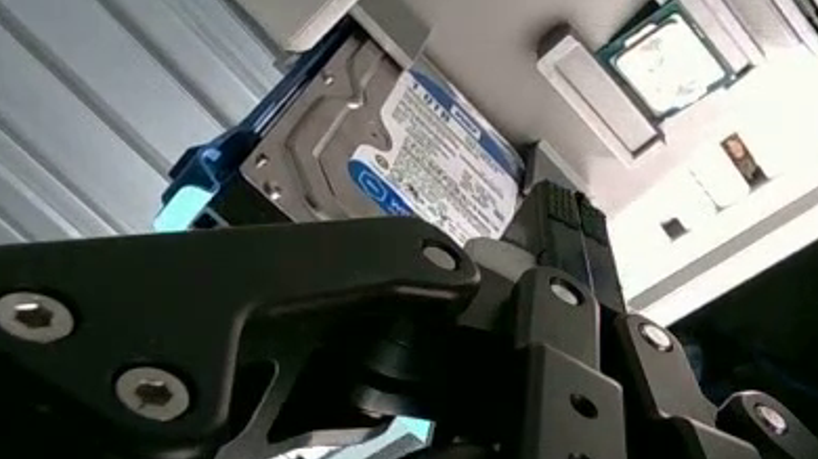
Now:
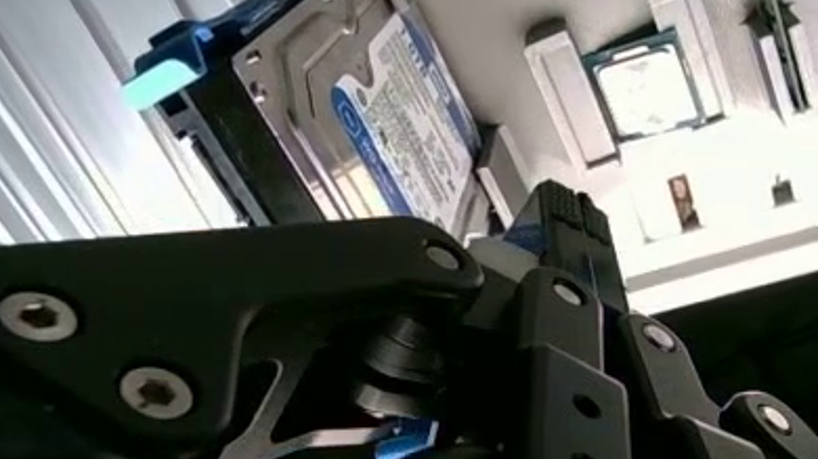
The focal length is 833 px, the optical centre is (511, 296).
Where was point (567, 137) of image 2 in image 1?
[604, 133]
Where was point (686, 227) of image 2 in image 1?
[754, 184]
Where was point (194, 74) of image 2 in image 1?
[208, 193]
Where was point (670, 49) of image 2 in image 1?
[676, 18]
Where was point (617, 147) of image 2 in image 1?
[657, 128]
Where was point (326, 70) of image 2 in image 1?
[338, 148]
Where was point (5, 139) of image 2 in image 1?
hidden
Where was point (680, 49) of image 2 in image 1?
[687, 15]
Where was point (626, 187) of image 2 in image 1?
[681, 163]
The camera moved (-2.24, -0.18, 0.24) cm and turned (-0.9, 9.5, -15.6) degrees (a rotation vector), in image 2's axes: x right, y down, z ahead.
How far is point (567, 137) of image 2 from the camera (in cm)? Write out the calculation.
Match in image 1: (604, 133)
Lens distortion: small
Without the rotation = (604, 133) rotated by (0.9, -9.5, 15.6) degrees = (509, 133)
Parallax in x = 509 − 567 = -58 px
Pixels from centre = 509 − 511 = -2 px
Depth = (focal length × move right − pixels from centre × move ahead) / parallax = (833 × (-2.24) − (-2) × 0.24) / (-58) = (-1865.92 − (-0.48)) / (-58) = -1865.44 / (-58) = 32.2 cm
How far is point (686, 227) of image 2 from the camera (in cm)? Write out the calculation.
Match in image 1: (754, 184)
Lens distortion: small
Without the rotation = (754, 184) rotated by (0.9, -9.5, 15.6) degrees = (634, 224)
Parallax in x = 634 − 686 = -52 px
Pixels from centre = 634 − 511 = 123 px
Depth = (focal length × move right − pixels from centre × move ahead) / parallax = (833 × (-2.24) − 123 × 0.24) / (-52) = (-1865.92 − 29.52) / (-52) = -1895.44 / (-52) = 36.5 cm
